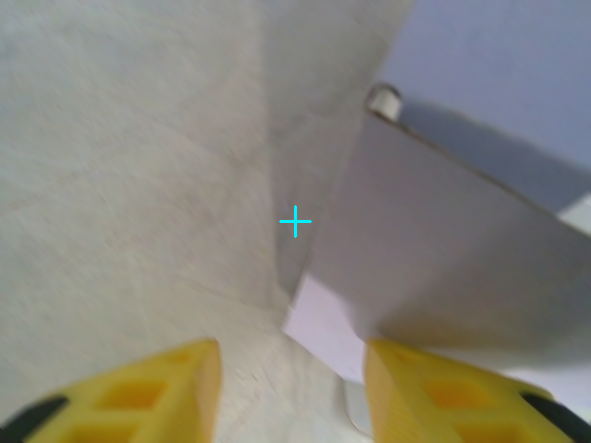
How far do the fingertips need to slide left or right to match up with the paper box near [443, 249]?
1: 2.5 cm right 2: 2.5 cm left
1

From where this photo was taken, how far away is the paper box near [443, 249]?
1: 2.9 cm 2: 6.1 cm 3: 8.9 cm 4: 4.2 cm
2

